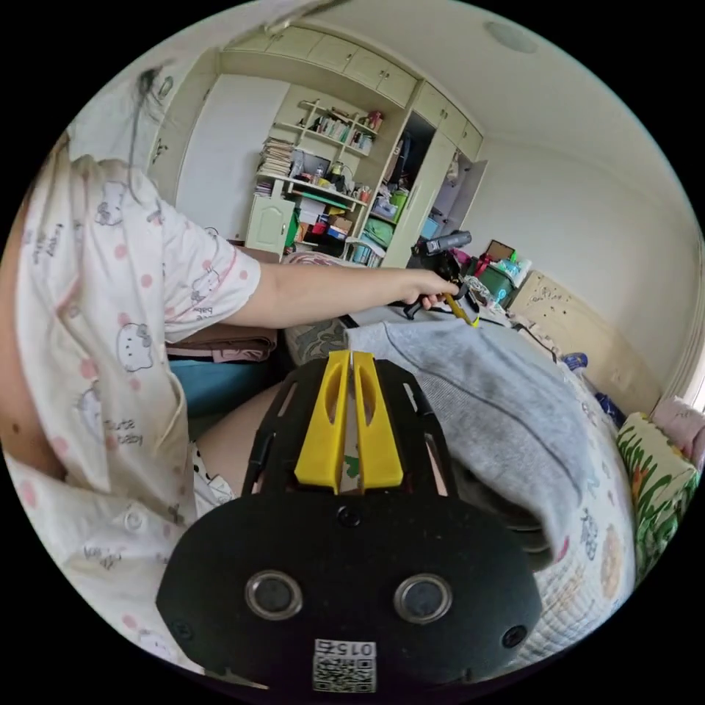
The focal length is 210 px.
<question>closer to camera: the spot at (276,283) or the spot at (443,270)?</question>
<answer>The spot at (276,283)</answer>
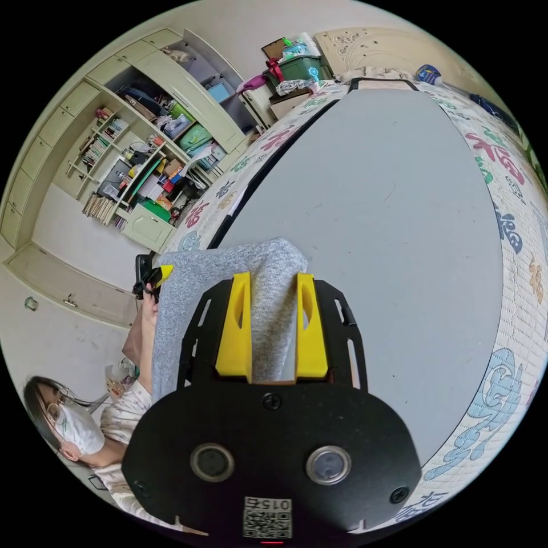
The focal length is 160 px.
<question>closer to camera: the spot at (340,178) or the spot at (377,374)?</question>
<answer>The spot at (377,374)</answer>
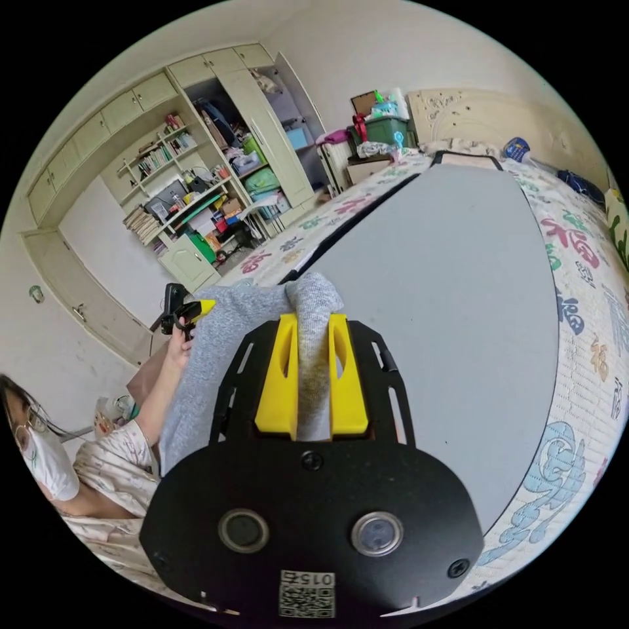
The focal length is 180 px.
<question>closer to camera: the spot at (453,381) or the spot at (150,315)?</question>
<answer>The spot at (453,381)</answer>
